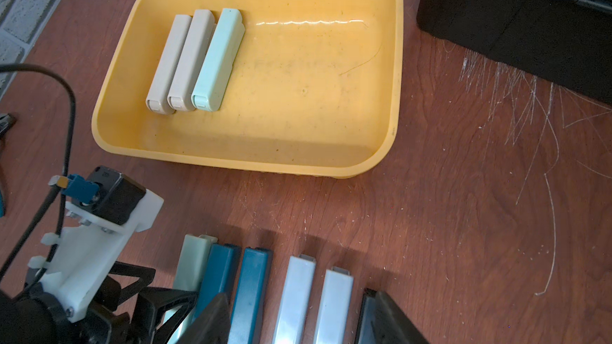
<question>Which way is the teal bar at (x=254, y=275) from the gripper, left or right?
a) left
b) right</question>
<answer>a</answer>
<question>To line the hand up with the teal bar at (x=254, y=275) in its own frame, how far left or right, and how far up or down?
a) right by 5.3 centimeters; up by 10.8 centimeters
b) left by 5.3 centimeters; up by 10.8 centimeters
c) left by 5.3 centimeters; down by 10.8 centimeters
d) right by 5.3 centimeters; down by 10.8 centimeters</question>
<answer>c</answer>
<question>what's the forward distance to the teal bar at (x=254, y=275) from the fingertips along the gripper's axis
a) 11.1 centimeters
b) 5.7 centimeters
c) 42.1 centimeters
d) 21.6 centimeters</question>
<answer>a</answer>
